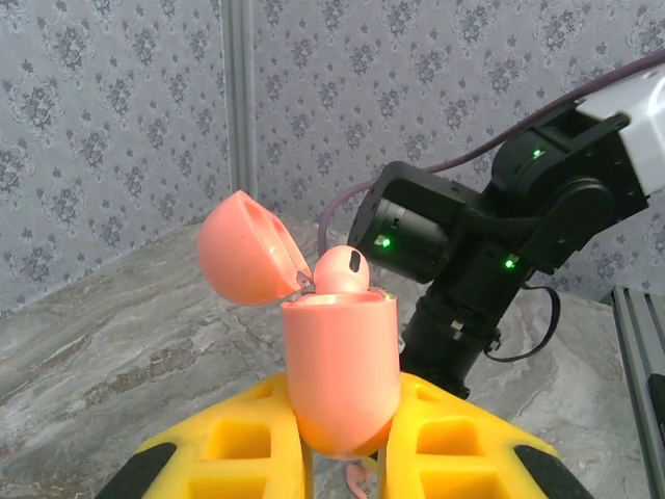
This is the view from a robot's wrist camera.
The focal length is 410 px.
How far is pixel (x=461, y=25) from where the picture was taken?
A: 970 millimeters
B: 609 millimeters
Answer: B
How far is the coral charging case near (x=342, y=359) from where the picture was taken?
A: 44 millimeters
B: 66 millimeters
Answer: B
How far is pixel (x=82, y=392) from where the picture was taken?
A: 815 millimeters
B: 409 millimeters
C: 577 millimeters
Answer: B
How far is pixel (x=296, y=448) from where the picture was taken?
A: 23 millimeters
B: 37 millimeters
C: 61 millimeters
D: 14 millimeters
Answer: C
